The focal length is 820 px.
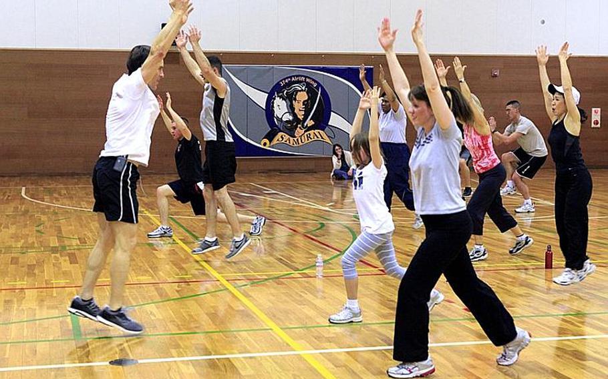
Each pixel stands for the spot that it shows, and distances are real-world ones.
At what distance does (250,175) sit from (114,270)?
48.9 ft

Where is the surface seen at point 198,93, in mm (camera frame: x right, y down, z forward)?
(-2697, -2459, 20953)

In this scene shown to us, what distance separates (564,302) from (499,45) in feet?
54.8

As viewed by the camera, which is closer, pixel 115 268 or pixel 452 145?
pixel 452 145

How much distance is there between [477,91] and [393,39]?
18.1 meters

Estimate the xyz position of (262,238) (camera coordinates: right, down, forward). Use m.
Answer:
(-0.54, 0.65, 10.84)

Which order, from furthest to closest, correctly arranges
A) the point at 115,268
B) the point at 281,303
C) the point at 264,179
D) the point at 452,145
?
the point at 264,179
the point at 281,303
the point at 115,268
the point at 452,145

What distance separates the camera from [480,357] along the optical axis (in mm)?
5539

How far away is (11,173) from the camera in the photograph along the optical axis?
65.0 ft

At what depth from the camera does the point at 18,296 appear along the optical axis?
7.37 meters

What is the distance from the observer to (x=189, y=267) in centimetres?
877

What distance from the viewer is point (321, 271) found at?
27.5 feet

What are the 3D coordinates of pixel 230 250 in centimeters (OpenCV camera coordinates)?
(-83, 69, 929)

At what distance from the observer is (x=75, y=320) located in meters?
6.54

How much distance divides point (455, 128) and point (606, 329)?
95.1 inches

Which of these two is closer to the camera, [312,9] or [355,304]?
[355,304]

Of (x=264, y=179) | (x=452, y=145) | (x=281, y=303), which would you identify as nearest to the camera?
(x=452, y=145)

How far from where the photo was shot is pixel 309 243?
1041 centimetres

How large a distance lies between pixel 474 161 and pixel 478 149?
0.44 ft

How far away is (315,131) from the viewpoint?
21.5 meters

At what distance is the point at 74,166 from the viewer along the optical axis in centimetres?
2014

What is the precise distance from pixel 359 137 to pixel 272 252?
3476 mm

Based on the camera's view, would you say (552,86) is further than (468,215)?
Yes
